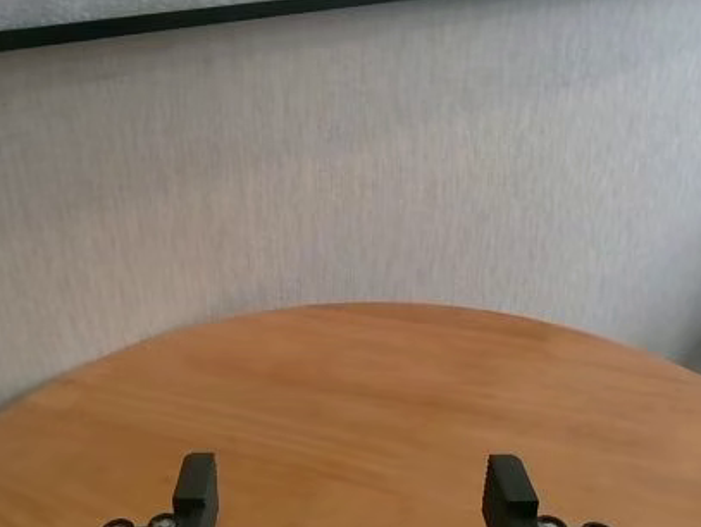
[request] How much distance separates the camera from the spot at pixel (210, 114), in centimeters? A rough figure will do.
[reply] Approximately 53 centimeters.
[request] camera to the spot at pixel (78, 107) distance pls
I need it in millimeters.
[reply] Approximately 459 millimeters.
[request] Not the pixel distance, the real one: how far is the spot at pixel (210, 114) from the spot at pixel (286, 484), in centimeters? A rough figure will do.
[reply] Approximately 29 centimeters.
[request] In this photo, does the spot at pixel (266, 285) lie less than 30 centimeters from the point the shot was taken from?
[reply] Nope.
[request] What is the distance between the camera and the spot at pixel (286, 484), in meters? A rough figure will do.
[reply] Approximately 0.40 meters.
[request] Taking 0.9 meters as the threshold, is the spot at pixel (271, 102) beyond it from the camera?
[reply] Nope.
